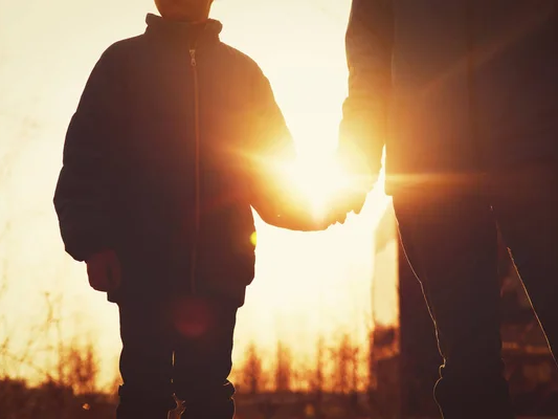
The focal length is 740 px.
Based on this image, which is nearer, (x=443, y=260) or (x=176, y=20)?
(x=443, y=260)

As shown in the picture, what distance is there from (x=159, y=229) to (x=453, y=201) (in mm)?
1236

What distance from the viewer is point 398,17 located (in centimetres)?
289

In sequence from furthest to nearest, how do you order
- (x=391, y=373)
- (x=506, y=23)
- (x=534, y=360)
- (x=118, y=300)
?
(x=391, y=373) → (x=534, y=360) → (x=118, y=300) → (x=506, y=23)

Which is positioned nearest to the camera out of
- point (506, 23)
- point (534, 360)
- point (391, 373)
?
point (506, 23)

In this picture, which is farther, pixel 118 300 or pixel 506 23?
pixel 118 300

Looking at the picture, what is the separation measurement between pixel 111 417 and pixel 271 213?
6.52 metres

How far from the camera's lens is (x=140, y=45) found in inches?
133

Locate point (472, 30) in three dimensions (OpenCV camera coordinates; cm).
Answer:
(71, -65, 269)

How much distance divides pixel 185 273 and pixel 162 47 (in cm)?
104

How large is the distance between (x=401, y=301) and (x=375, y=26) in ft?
47.1

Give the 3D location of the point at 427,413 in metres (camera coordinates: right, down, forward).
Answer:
(3.00, 4.11, 14.90)

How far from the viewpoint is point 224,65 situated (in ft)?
11.2

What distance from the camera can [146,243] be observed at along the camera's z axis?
3126mm

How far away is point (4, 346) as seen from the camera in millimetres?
8178

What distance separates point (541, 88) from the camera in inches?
100

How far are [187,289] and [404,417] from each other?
12990 millimetres

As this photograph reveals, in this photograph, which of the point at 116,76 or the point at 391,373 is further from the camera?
the point at 391,373

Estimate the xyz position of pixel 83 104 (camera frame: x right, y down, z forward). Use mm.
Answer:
(-872, -469, 3314)

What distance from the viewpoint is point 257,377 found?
67350mm

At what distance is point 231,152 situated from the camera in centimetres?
328

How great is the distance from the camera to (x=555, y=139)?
2.48m

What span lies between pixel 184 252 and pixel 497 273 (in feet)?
4.19
